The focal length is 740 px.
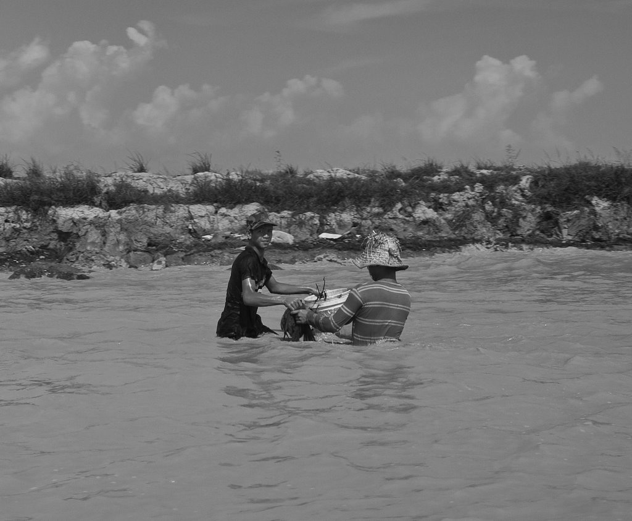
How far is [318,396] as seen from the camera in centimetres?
549

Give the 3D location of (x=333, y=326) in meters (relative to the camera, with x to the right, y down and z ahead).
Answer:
(0.15, 0.56, 6.28)

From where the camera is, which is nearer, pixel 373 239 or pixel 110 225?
pixel 373 239

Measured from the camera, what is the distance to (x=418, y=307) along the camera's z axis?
10812 millimetres

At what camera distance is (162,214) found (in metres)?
16.9

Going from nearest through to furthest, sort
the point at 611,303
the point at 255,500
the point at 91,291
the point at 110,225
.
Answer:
the point at 255,500
the point at 611,303
the point at 91,291
the point at 110,225

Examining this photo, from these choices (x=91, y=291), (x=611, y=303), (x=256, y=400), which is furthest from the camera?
(x=91, y=291)

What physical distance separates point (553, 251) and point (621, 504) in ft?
44.9

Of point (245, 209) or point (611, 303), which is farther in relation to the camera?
point (245, 209)

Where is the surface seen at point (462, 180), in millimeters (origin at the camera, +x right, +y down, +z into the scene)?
(3755, -2055, 18922)

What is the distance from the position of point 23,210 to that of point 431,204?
9.61 m

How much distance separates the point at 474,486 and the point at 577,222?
49.5 feet

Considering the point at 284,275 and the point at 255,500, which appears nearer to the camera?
the point at 255,500

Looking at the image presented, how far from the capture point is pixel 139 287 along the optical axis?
43.3 ft

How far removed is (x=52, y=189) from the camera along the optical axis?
56.8ft

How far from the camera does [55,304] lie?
11328mm

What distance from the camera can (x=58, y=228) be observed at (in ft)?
54.7

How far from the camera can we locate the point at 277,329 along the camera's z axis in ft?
31.9

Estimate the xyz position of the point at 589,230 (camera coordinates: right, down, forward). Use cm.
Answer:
(648, -72, 1750)

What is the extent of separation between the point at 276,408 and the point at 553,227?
14047 millimetres

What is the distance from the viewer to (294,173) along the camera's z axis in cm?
1997

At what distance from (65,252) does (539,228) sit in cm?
1101

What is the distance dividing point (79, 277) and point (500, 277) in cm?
792
